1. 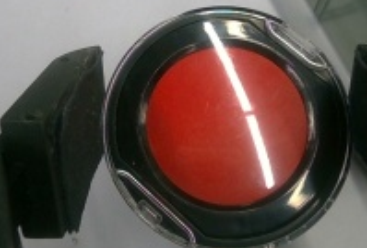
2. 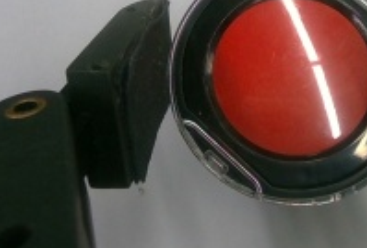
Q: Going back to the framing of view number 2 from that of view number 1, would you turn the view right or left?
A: Left
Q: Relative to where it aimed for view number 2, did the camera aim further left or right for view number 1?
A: Right
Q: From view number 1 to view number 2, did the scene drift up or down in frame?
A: Up
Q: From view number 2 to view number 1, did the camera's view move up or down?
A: Up
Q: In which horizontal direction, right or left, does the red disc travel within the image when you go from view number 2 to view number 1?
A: Left
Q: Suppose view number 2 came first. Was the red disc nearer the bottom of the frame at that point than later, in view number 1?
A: No
